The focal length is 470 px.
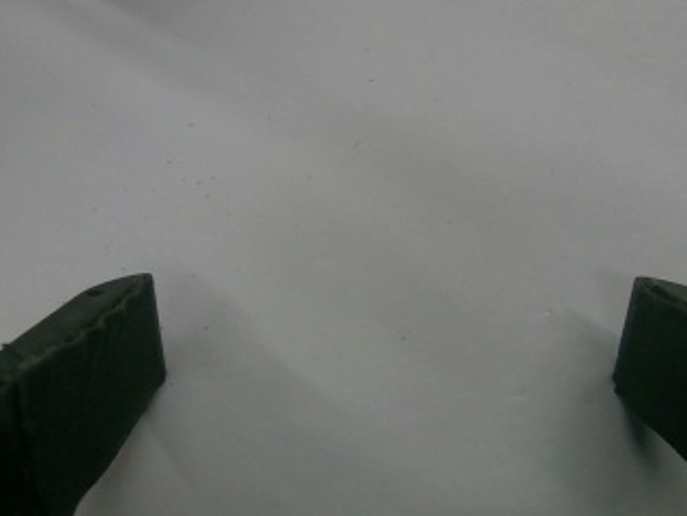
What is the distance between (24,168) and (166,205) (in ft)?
0.149

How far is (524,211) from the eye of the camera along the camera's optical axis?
125 millimetres

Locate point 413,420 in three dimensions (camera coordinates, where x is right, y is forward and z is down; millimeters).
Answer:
(16, 105, 36)

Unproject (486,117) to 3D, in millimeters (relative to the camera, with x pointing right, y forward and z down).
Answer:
(43, 139, -42)

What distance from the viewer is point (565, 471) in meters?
0.100

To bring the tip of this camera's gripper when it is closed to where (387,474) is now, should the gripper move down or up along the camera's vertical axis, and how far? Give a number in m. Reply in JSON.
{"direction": "down", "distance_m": 0.040}

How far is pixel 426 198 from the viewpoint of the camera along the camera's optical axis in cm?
12.7

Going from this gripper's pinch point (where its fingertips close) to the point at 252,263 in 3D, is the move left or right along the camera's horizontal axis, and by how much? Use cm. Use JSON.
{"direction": "left", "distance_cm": 3.2}

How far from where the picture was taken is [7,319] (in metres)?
0.116

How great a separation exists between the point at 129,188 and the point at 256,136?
3.9 cm

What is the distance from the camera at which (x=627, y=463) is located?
0.101 metres

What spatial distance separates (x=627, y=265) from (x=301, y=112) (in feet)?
0.325

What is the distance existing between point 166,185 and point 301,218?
0.040m

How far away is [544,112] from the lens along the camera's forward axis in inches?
5.50

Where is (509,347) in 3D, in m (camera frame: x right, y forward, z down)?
(0.040, 0.112, 0.021)

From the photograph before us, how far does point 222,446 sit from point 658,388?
0.278ft

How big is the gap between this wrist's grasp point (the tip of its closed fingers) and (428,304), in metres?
0.014

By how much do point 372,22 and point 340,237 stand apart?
8.1 cm

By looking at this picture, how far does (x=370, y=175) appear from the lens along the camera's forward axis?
0.431 feet

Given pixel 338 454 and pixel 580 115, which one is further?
pixel 580 115

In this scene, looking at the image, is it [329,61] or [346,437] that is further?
[329,61]

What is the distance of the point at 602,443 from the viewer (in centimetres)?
10.3

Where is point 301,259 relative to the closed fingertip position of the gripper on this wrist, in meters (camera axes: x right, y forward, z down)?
(-0.019, 0.008, -0.006)

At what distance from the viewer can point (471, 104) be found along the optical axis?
0.463ft
